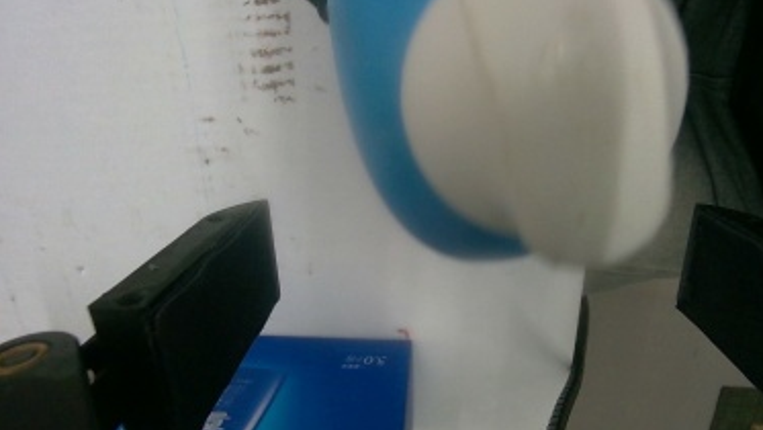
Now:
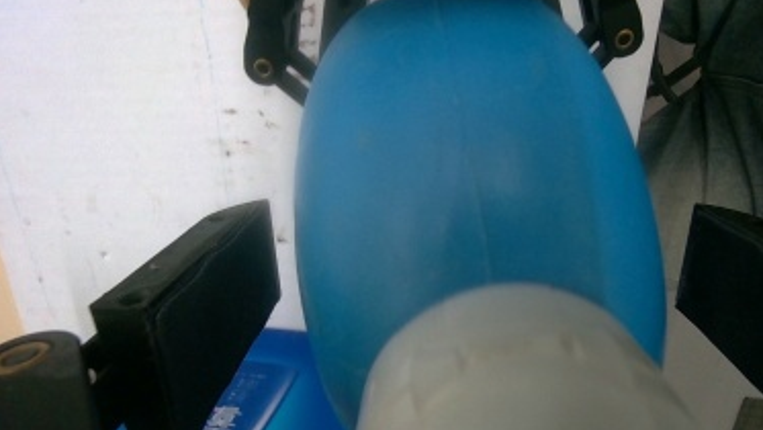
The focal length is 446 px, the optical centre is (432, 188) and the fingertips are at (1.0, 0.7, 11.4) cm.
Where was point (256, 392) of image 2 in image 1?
[244, 396]
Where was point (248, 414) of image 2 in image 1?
[237, 417]
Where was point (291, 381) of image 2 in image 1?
[279, 384]
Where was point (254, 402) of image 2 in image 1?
[243, 405]
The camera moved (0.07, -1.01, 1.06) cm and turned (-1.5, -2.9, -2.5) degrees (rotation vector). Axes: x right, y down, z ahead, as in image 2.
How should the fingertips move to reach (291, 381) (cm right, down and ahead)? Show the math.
Same point in image 1: (279, 384)
Lens distortion: small
Corrected for the turn = (279, 384) rotated by (1.5, 2.9, 2.5) degrees = (297, 361)
Disparity in y = 361 − 381 = -20 px
Pixels from centre = 361 − 188 = 173 px
Depth = (focal length × move down − pixels from centre × move ahead) / disparity = (446 × (-1.01) − 173 × 1.06) / (-20) = (-450.46 − 183.38) / (-20) = -633.84 / (-20) = 31.7 cm
Right of the camera ≈ -10.1 cm
Down from the camera ≈ 13.8 cm
From the fingertips = (right, down, depth) − fingertips = (-10.1, 13.8, 31.7) − (1.0, 0.7, 11.4) = (-11.1, 13.1, 20.3) cm
Would closing now pinch that exact spot? no
